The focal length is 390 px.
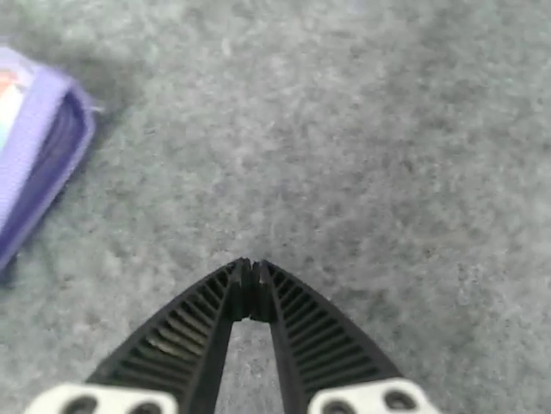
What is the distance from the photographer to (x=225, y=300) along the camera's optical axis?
0.106 metres

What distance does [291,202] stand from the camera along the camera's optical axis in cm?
14.4

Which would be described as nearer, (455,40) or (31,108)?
(31,108)

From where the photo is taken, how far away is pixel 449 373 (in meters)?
0.133

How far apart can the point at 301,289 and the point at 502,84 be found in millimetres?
111

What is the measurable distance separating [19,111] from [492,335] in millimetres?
172

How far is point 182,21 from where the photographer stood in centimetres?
15.5

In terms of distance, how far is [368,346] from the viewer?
8.8 centimetres

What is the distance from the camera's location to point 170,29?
0.508ft

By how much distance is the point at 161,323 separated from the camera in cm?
9.5

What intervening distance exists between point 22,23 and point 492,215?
19.8 centimetres

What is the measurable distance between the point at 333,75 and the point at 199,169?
6.3 centimetres

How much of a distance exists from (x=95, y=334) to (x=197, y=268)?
4.3 centimetres

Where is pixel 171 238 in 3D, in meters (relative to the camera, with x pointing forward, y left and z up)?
(0.144, 0.042, -0.012)

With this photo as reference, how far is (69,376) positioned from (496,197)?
0.166 meters

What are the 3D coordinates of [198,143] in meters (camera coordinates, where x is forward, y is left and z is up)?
(0.148, 0.033, 0.024)

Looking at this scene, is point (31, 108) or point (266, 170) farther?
point (266, 170)

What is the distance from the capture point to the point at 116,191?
0.482 feet

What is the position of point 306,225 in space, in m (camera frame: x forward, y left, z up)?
(0.143, -0.008, -0.007)

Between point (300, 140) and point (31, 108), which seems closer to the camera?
point (31, 108)

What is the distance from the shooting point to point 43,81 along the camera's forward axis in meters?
0.120
